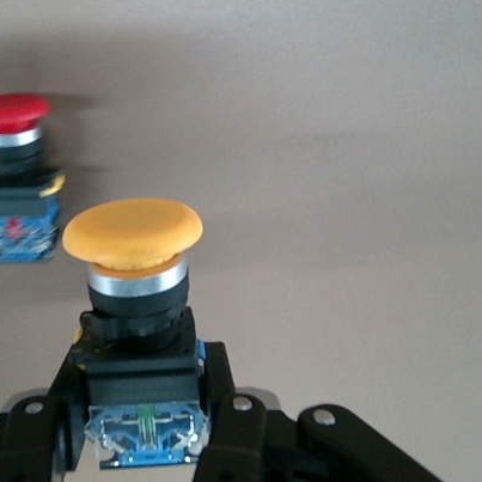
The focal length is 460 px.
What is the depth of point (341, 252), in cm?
26.7
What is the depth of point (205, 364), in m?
0.14
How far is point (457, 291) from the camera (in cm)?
28.2
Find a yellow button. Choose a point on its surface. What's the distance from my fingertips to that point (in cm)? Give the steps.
Where the fingertips would meet: pixel (148, 365), depth ≈ 16.4 cm
Yellow button: pixel (129, 233), depth ≈ 13.0 cm
Forward = object depth - fingertip depth = 13.0 - 16.4 = -3.4 cm
Right of the fingertips ≈ -0.3 cm
Down from the fingertips ≈ -4.9 cm
Total distance = √(forward² + right² + down²) = √((-3.4)² + (-0.3)² + (-4.9)²) = 6.0 cm
